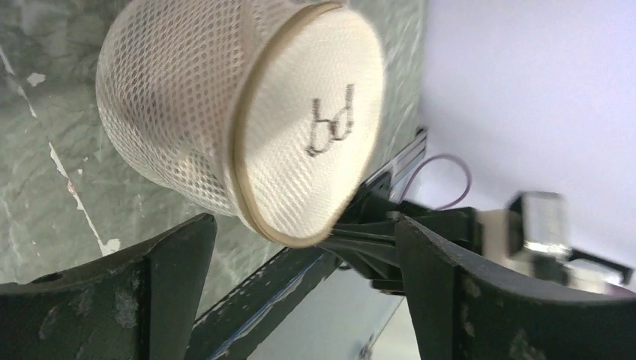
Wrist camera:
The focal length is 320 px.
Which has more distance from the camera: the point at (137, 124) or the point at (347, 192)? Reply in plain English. Comparing how far the point at (347, 192) and the point at (137, 124) are from the camera, the farther is the point at (347, 192).
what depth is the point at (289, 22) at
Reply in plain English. Seen from the camera, the point at (289, 22) lies at a depth of 16.1 centimeters.
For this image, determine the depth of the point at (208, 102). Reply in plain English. The camera is separated from the point at (208, 102) by 16.0 centimeters.
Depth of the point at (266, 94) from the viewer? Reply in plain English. The distance from the camera to the point at (266, 94) comes out to 16.2 centimeters.
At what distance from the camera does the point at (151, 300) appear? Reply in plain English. From where the picture was taken, the point at (151, 300) is about 9.2 centimeters away.
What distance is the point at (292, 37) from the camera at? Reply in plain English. Relative to the camera, the point at (292, 37) sits at a depth of 16.2 centimeters.
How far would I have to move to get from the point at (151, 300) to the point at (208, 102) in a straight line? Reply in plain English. As the crow flies, the point at (151, 300) to the point at (208, 102) is 10.0 centimeters.
